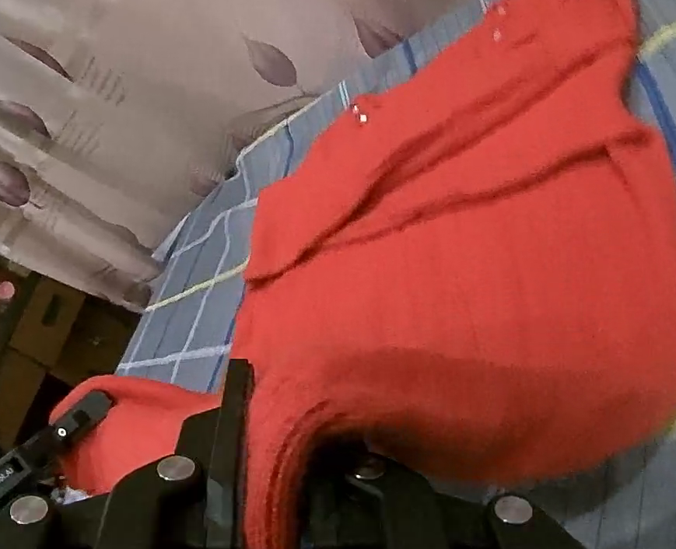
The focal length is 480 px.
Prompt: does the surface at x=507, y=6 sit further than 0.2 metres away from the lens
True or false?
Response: True

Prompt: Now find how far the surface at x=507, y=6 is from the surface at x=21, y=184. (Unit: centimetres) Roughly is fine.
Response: Roughly 95 centimetres

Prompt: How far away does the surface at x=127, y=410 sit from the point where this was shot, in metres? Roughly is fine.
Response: Roughly 0.26 metres

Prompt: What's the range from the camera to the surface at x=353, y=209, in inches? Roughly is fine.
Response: Roughly 15 inches

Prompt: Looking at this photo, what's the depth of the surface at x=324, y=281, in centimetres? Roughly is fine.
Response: Roughly 38 centimetres

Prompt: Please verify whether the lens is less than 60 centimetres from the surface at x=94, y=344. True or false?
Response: False

